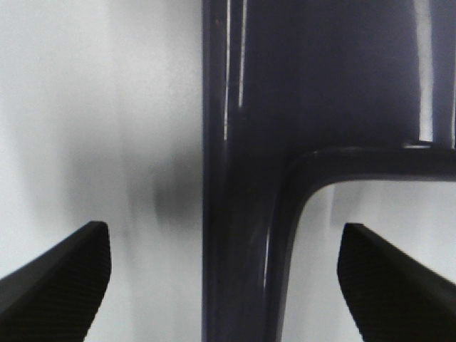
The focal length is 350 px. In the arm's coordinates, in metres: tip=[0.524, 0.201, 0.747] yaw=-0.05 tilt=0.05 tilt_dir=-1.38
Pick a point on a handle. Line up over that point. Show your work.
Handle: at (239, 214)
Spot straight below the gripper: (225, 222)
Offset right in the picture ~ 0.006 m
Offset up in the picture ~ 0.003 m
Picture right, in the arm's axes = (cos(yaw), sin(yaw)) = (cos(-0.05), sin(-0.05)) = (0.999, -0.050)
Picture up, in the arm's axes = (-sin(yaw), cos(yaw)) = (0.050, 0.999)
Move = offset right * picture right + offset up * picture up = 0.006 * (0.999, -0.050) + 0.003 * (0.050, 0.999) = (0.006, 0.003) m
Target = tip + move = (0.524, 0.201) + (0.006, 0.003) = (0.530, 0.204) m
Distance to move = sqrt(0.006**2 + 0.003**2) = 0.007 m
Lined up to begin with (within 0.02 m)? 0.007 < 0.02, so yes
